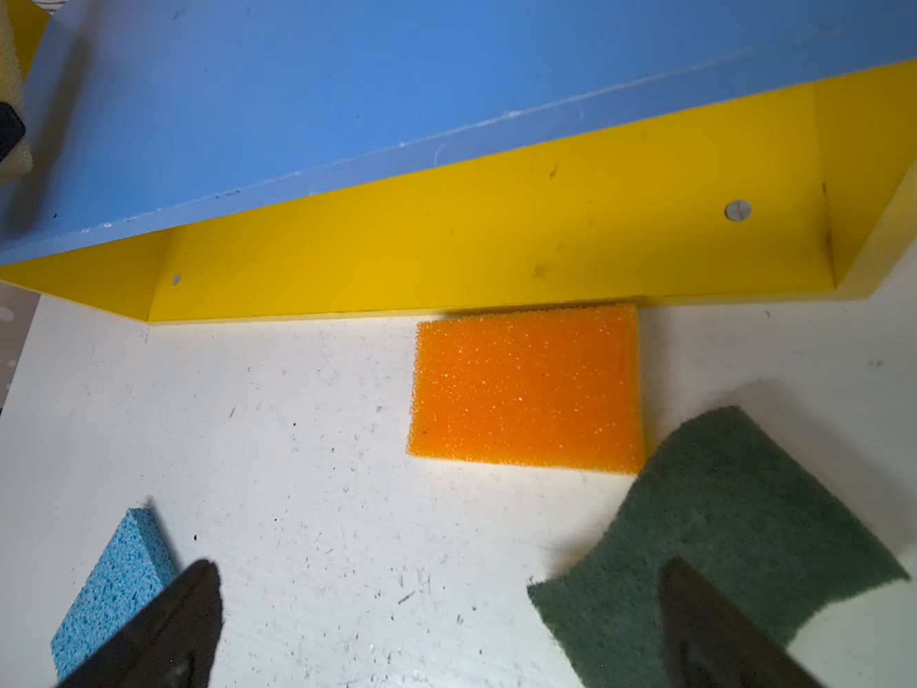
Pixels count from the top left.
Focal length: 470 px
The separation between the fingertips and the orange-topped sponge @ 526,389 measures 13.5 centimeters.
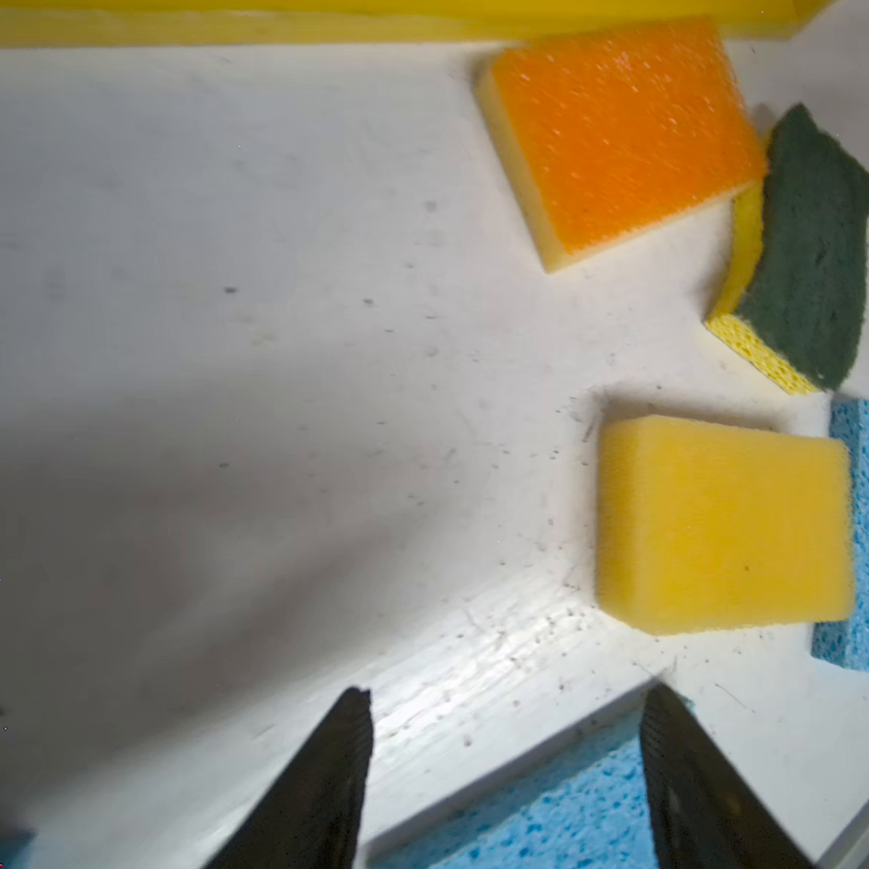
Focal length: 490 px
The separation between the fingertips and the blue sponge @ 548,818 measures 9.0 centimeters.
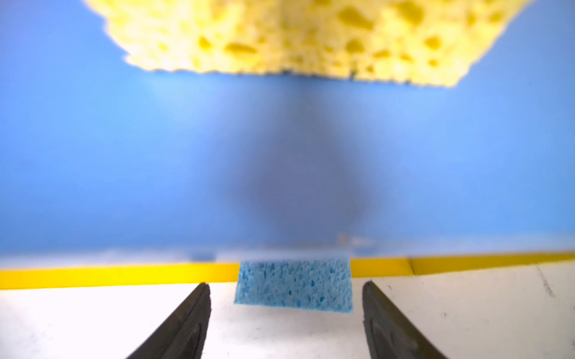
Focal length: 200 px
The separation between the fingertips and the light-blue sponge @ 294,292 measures 3.9 centimeters.
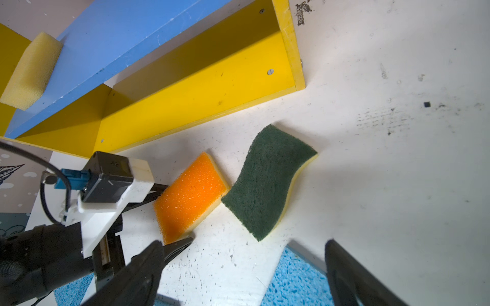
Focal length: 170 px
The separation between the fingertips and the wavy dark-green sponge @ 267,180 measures 10.5 centimeters.
